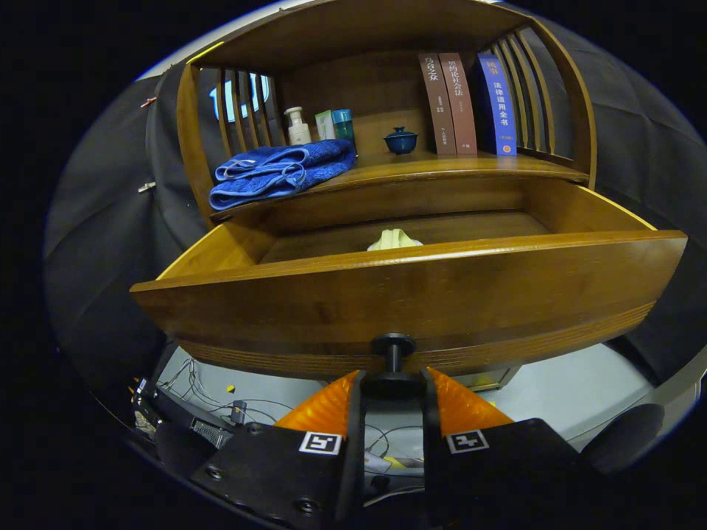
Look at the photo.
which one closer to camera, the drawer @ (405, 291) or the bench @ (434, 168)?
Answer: The drawer is closer.
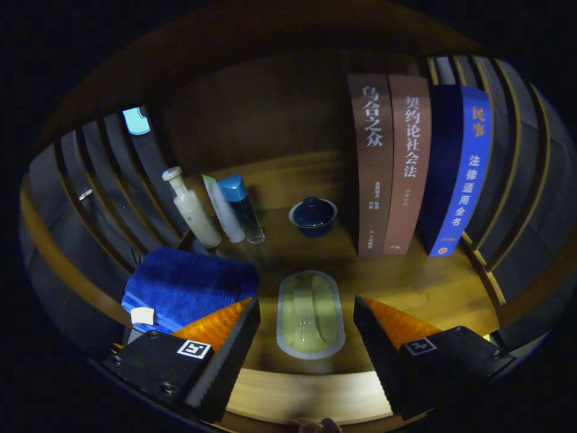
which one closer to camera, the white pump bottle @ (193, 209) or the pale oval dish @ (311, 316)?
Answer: The pale oval dish is closer.
